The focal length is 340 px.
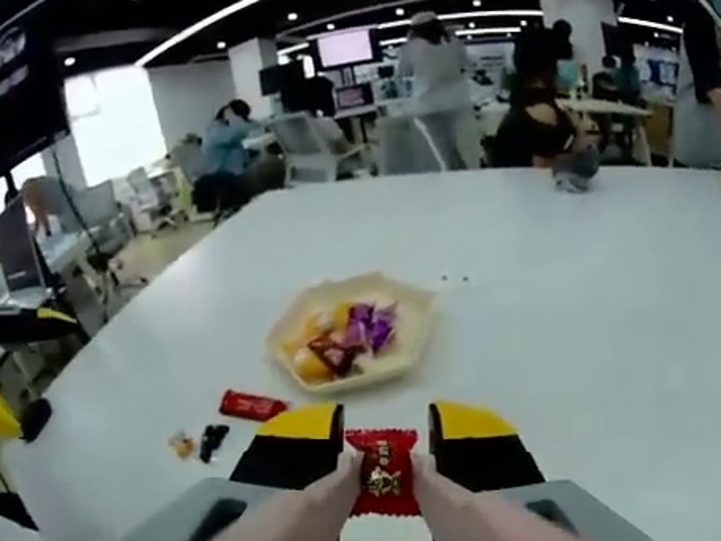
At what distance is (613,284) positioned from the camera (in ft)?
1.265

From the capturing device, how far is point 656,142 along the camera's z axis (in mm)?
2543

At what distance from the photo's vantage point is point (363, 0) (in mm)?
4334

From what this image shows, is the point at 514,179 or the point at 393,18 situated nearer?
the point at 514,179

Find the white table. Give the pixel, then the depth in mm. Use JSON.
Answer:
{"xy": [621, 315], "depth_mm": 334}

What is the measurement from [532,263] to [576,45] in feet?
17.640

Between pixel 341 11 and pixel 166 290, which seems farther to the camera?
pixel 341 11

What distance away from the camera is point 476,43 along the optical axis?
493.3 cm

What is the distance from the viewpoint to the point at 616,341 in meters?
0.305

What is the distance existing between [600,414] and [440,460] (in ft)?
0.930

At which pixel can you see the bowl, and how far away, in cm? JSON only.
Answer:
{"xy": [350, 328], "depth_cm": 41.7}

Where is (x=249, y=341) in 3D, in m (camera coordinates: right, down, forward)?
(-0.163, 0.104, 0.468)

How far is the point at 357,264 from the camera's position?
23.43 inches

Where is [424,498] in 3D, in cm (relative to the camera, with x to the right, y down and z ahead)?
(1.5, 6.0, 7.2)

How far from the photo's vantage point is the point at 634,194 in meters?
0.598

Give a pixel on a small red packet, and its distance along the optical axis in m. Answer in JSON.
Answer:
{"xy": [384, 471], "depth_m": 0.095}

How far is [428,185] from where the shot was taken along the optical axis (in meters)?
0.892

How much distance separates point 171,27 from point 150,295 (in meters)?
4.824

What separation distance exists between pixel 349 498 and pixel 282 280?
0.541 m

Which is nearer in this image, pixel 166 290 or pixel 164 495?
pixel 164 495
